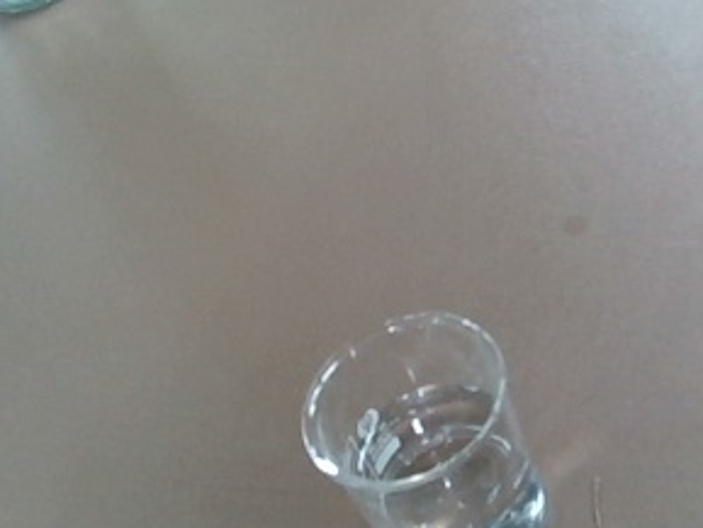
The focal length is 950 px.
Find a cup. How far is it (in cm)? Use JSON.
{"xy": [412, 429], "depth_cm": 24.7}
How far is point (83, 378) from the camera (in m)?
0.333
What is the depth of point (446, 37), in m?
0.437
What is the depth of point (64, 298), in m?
0.368
